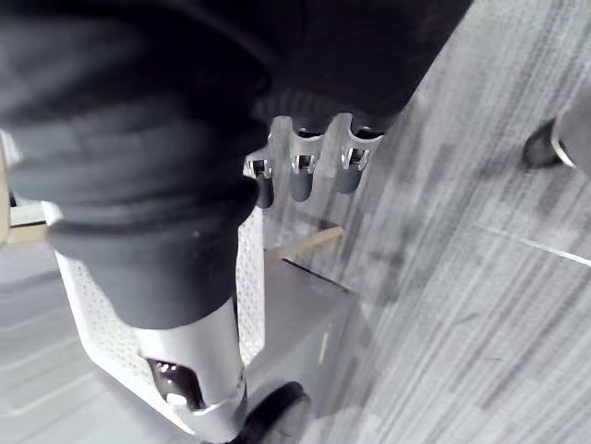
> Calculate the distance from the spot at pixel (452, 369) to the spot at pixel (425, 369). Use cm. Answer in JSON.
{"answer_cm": 6.5}
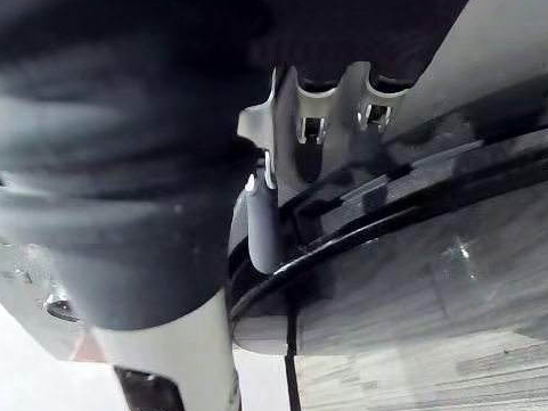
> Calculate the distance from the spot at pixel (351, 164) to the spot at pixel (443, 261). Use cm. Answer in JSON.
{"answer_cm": 7.1}
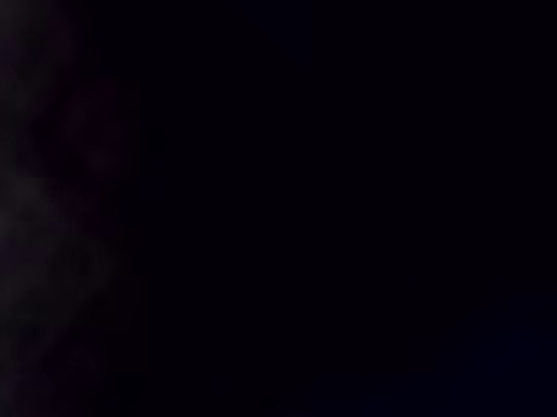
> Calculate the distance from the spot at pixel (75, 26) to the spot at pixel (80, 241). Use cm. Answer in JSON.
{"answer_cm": 3.6}
